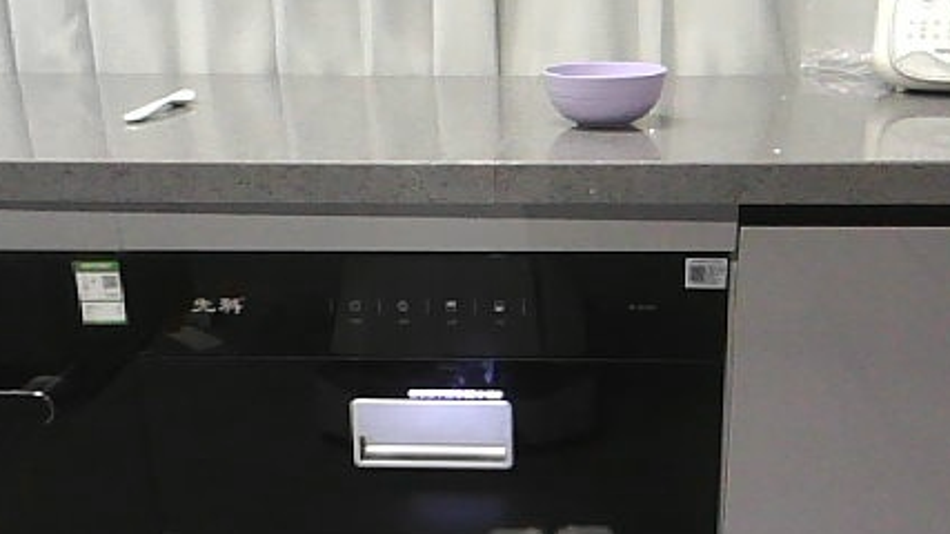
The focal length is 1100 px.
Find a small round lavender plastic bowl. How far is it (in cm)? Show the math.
Position in the image: (595, 92)
Endpoints: (550, 94), (659, 94)
Size in pixels = 659 - 550 = 109 px
Real size ~ 11.3 cm
Depth = focal length * real size / size in pixels = 1100 * 11.3 / 109 = 114.0 cm
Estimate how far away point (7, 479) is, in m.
1.15
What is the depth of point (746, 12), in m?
1.56
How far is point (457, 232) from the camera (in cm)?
104.3
